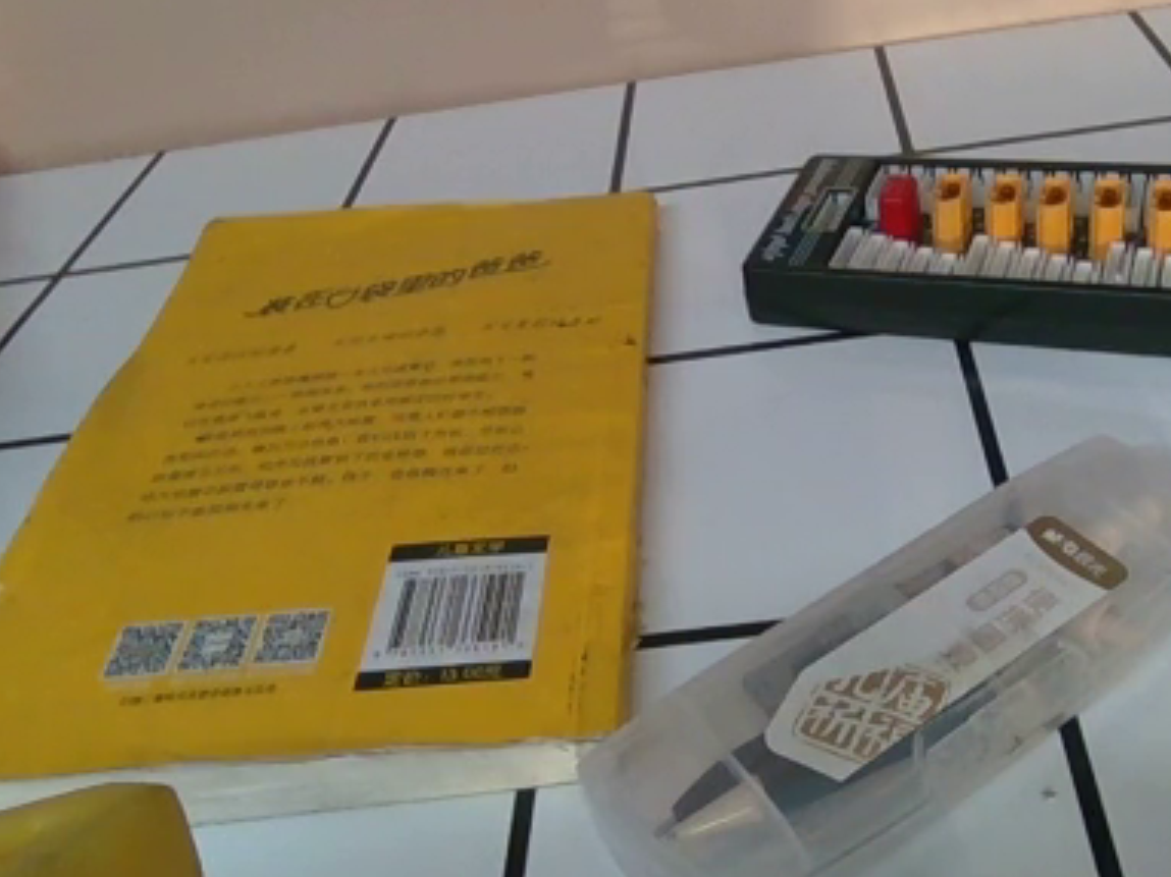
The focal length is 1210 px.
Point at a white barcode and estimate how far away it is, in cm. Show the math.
Position in the image: (454, 615)
Opposite edges: (372, 619), (540, 606)
Size in the image = √((540 - 372)² + (619 - 606)²) = 169 px
True size ≈ 3.4 cm
Depth = focal length × true size / size in the image = 1210 × 3.4 / 169 = 24.3 cm
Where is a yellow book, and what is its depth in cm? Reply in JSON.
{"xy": [325, 444], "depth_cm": 29.2}
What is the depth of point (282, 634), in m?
0.24
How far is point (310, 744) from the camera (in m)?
0.22
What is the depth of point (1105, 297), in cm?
29.6
